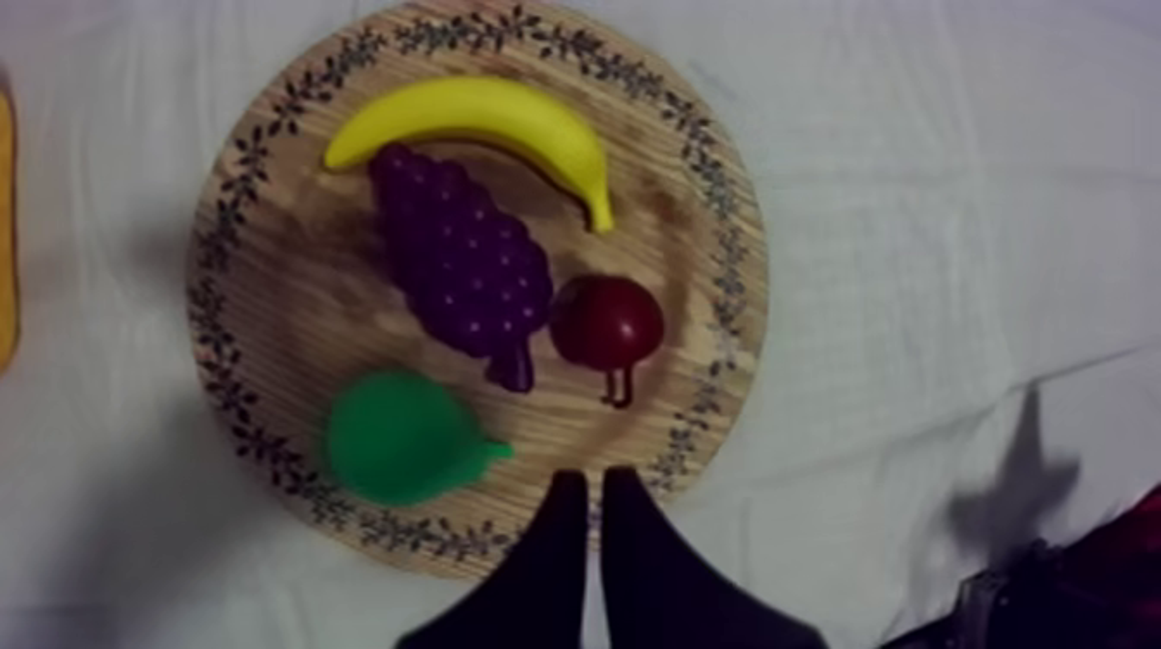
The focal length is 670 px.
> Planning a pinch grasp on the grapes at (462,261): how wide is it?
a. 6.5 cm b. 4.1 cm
a
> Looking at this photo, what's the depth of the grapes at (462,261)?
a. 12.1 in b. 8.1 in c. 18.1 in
a
